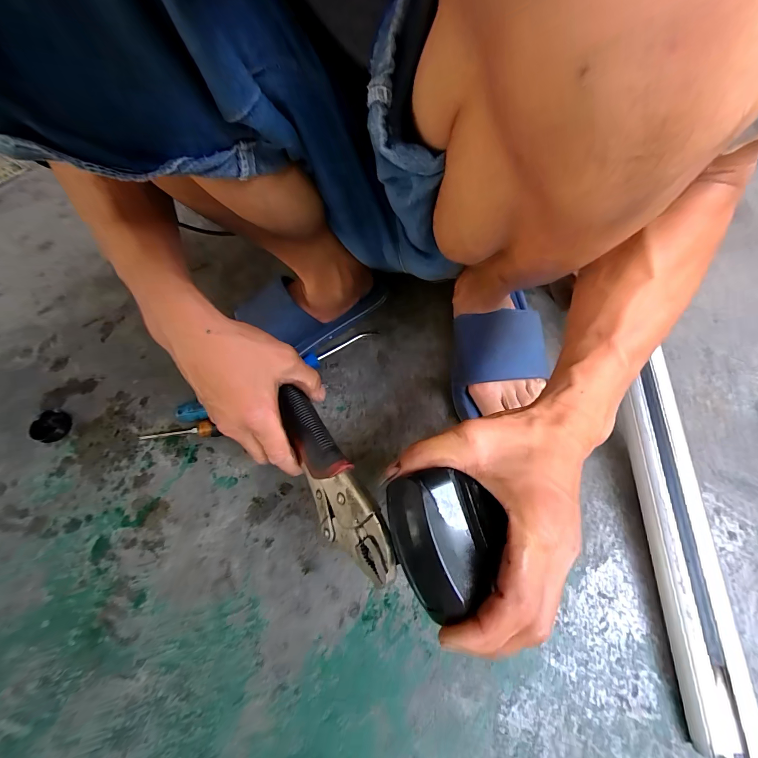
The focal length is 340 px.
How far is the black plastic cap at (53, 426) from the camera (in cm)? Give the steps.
Opposite edges: (29, 427), (72, 427)
Physical size ≈ 6.0 cm
Apparent size = 72 - 29 = 43 px
Distance = focal length · physical size / apparent size = 340 · 6.0 / 43 = 47.4 cm
